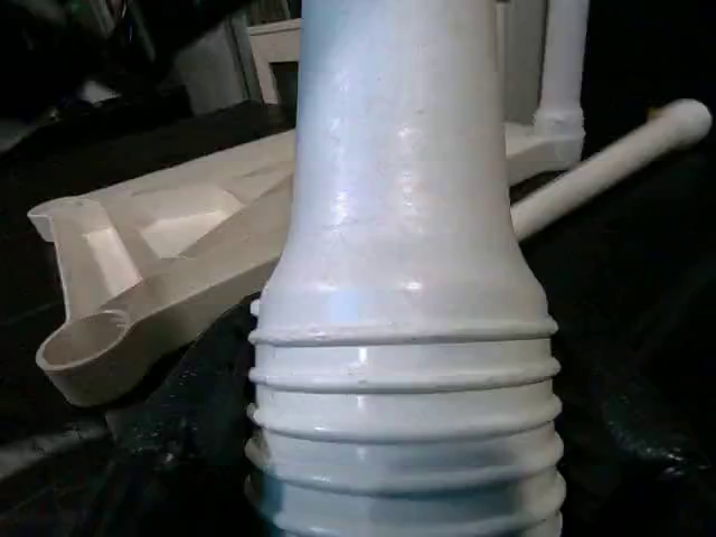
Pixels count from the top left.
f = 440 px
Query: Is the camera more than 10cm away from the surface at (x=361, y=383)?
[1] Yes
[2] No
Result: [2]
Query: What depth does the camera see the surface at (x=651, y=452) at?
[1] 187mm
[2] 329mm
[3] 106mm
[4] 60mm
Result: [4]
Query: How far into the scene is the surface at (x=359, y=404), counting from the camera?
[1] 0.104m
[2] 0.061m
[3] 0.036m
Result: [2]
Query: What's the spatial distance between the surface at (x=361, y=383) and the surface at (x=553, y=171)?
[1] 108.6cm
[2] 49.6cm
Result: [2]
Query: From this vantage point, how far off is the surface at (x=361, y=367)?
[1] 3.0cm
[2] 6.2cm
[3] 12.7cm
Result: [2]
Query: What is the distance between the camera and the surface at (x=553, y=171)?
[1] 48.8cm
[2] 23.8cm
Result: [1]
